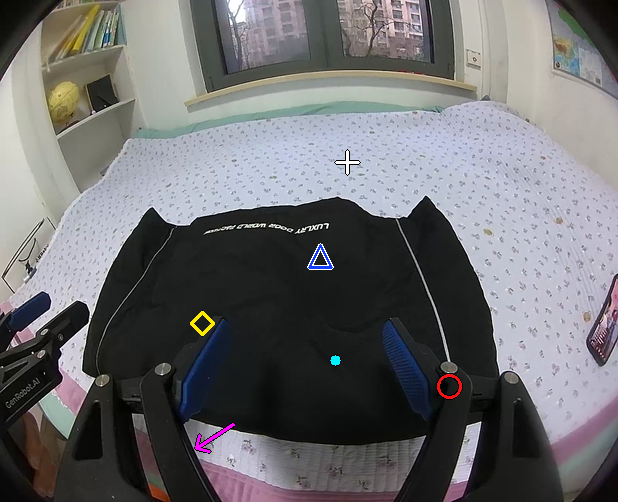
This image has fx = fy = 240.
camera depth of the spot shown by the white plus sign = 64.4 centimetres
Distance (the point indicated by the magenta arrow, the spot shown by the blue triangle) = 29.1 centimetres
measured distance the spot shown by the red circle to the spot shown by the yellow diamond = 23.7 centimetres
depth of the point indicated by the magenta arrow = 19.6 centimetres
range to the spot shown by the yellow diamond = 23.2 centimetres
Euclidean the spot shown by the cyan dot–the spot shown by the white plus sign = 57.9 centimetres
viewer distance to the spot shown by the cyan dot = 20.7 centimetres
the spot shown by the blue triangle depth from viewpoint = 28.3 centimetres
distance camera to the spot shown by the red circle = 6.1 centimetres
